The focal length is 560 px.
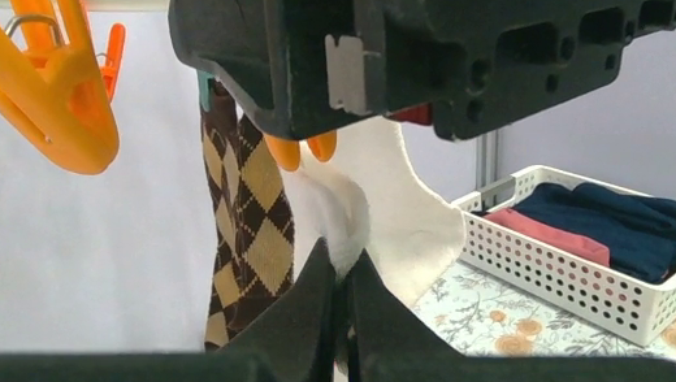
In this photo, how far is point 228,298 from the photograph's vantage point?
41.7 centimetres

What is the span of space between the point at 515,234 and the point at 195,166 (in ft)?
1.272

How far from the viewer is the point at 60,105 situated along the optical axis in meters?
0.115

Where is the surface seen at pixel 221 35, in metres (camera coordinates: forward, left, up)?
(0.122, 0.025, 0.034)

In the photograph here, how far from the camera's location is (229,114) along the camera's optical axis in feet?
1.187

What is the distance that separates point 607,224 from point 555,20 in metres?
0.737

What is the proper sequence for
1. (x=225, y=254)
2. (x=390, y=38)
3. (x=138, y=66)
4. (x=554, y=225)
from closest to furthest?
(x=390, y=38) → (x=225, y=254) → (x=138, y=66) → (x=554, y=225)

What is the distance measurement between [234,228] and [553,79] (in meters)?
0.314

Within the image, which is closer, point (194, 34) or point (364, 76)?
point (364, 76)

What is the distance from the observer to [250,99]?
0.101 metres

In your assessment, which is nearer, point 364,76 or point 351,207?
point 364,76

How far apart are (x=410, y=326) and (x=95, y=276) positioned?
21.00 inches

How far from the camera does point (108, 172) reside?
0.542m

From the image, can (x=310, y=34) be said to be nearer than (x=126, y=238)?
Yes

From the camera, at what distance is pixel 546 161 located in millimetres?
884

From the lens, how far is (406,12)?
0.198 feet

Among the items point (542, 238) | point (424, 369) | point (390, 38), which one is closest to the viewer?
point (424, 369)

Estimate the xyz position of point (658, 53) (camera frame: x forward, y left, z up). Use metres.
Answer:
(0.712, -0.420, 0.180)

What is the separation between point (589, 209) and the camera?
2.520 feet

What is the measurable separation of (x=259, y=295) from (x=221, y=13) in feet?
0.926

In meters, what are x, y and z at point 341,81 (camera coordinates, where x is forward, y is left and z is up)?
(0.074, 0.000, 0.015)

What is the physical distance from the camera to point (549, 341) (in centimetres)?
61.9

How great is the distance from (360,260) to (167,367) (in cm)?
9.4
